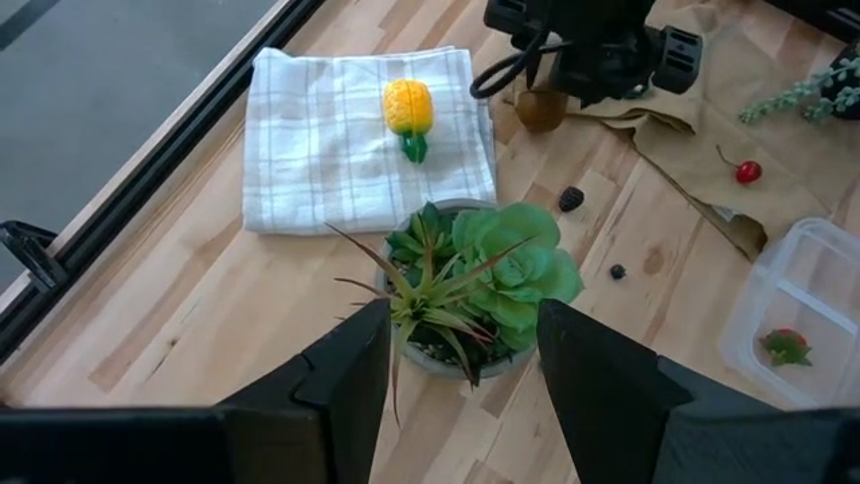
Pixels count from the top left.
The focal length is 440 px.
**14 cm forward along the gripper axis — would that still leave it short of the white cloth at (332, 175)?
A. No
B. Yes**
B. Yes

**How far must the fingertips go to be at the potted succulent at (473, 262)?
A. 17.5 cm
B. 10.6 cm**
A. 17.5 cm

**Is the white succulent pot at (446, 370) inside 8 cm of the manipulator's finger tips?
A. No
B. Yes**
A. No

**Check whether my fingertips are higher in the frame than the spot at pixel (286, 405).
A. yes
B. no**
A. yes

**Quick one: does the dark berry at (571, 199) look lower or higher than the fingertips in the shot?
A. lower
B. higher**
B. higher

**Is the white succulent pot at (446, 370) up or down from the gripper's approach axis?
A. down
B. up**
A. down

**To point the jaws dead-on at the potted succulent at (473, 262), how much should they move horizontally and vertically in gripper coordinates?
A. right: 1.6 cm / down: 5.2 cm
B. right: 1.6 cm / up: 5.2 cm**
A. right: 1.6 cm / down: 5.2 cm

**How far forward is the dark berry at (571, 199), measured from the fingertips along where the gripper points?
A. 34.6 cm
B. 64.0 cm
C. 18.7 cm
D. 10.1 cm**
A. 34.6 cm

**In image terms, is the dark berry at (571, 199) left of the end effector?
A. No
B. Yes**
A. No

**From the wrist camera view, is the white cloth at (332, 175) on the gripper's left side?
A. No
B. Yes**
B. Yes

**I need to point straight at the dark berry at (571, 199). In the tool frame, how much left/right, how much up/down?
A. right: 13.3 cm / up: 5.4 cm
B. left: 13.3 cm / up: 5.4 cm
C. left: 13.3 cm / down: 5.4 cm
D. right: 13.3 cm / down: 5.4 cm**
D. right: 13.3 cm / down: 5.4 cm

